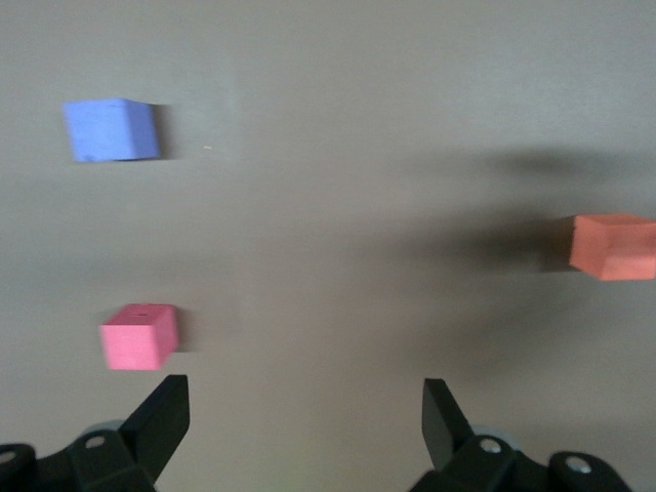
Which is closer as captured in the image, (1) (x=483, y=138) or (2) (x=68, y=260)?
(1) (x=483, y=138)

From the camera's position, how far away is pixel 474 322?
0.512 metres

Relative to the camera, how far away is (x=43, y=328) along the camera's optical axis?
1.717 ft

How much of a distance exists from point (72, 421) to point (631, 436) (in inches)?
31.32

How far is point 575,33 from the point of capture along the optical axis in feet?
1.376

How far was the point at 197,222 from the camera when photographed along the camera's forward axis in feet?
1.577

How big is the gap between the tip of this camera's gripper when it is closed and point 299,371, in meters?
0.386

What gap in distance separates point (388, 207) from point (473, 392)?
283 millimetres

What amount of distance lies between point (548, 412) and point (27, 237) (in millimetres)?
725

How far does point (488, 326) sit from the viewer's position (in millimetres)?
514

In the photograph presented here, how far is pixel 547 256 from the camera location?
0.487 metres

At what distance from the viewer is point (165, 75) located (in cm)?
43.5

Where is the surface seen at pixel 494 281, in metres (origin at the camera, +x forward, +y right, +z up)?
(0.497, 0.205, -0.039)

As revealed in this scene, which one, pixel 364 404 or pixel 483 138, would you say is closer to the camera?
pixel 483 138

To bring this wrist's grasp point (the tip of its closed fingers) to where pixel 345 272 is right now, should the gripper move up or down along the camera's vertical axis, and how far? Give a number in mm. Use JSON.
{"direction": "up", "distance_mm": 35}

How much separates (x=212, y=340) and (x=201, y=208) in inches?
6.95

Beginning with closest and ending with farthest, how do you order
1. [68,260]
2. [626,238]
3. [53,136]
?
[626,238], [53,136], [68,260]

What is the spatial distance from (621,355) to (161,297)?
60.9 centimetres

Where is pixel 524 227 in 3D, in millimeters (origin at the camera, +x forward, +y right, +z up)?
(477, 233, 28)

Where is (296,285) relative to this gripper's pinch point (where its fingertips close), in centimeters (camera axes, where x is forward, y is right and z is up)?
(33.7, -3.3, 1.8)

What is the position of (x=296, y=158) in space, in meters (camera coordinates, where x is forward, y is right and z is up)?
(0.459, -0.040, 0.106)

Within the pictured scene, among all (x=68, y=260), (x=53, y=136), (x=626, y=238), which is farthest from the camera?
(x=68, y=260)

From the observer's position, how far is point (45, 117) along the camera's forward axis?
0.449 metres

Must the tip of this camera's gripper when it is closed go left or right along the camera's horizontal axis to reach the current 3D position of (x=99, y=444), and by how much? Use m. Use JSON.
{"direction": "left", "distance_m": 0.050}

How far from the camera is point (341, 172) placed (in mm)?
462

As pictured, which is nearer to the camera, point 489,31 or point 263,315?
point 489,31

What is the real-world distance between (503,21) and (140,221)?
0.468 meters
